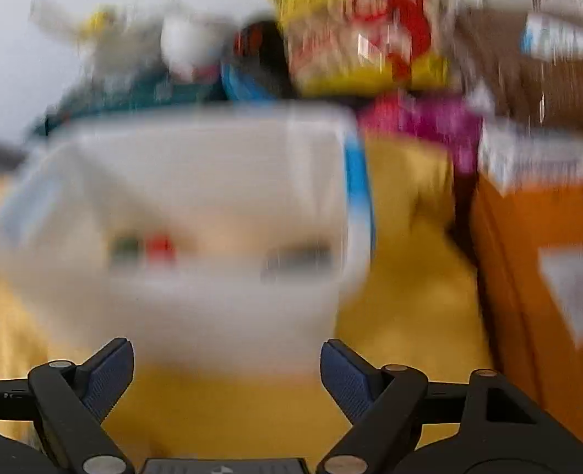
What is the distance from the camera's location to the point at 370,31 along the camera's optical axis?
42.0 cm

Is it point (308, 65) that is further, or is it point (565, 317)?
point (308, 65)

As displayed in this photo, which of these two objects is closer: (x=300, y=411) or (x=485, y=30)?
(x=300, y=411)

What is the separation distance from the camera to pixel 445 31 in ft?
1.292

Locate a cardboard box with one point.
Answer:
(564, 62)

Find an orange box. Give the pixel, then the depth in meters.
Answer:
(564,294), 0.229 meters

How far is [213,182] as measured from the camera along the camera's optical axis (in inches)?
14.29

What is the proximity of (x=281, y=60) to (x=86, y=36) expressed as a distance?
26.7cm

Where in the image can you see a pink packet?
[426,123]

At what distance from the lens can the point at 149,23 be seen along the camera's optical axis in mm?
499

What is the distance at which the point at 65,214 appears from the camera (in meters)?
0.331

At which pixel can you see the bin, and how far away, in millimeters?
[189,233], 399 millimeters

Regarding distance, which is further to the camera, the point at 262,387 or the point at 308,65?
the point at 308,65

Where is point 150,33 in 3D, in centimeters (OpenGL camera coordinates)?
(-19.5, 29.7, -51.6)

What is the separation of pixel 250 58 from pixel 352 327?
14.03 inches

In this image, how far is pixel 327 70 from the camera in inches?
18.46

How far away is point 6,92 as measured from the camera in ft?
2.268

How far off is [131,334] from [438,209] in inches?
10.80

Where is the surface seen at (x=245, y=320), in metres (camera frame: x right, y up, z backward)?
(-0.026, -0.048, -0.234)

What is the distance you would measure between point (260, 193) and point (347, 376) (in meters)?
0.275

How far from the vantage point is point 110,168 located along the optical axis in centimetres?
35.6
